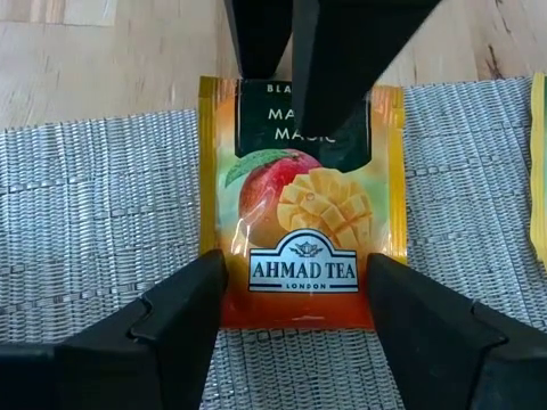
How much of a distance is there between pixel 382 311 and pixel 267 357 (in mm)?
40

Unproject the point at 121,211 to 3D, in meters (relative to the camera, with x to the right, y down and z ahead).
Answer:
(-0.049, 0.002, 0.117)

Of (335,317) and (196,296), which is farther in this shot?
(335,317)

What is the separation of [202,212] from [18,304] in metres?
0.062

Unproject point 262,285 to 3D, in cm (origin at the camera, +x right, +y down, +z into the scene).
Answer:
(-0.3, 2.2, 10.1)

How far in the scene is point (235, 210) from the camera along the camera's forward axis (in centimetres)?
10.6

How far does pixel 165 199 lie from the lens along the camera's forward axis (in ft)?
0.392

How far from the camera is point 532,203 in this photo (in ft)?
0.423

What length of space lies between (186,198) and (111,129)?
0.036m

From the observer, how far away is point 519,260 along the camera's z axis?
12.5 cm

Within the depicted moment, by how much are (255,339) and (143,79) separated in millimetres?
97

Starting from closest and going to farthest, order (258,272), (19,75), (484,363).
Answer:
(484,363), (258,272), (19,75)

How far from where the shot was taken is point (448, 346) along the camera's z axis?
2.65 inches

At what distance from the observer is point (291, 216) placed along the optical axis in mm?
105

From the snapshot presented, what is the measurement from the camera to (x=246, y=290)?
101 mm

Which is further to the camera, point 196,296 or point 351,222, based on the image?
point 351,222

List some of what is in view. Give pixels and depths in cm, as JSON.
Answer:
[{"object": "mango tea sachet", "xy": [298, 228], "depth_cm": 10.4}]

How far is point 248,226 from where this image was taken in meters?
0.104
